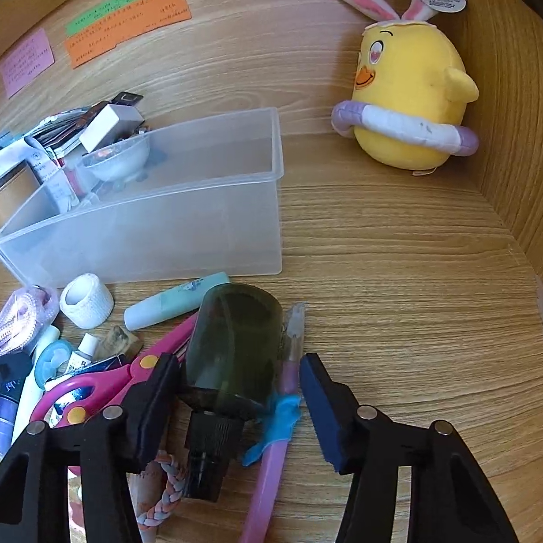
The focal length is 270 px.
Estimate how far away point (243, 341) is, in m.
0.110
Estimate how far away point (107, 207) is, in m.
0.143
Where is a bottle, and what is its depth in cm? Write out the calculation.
Pixel: (231, 367)
Edges: (182, 384), (269, 401)
Apparent size = √((269 − 182)² + (401 − 384)²) = 89 px
Real size ≈ 3.6 cm
Distance = focal length × real size ÷ apparent size = 270 × 3.6 ÷ 89 = 10.9 cm
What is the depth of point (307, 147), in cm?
30.7
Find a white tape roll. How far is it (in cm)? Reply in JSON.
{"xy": [87, 303], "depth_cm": 16.8}
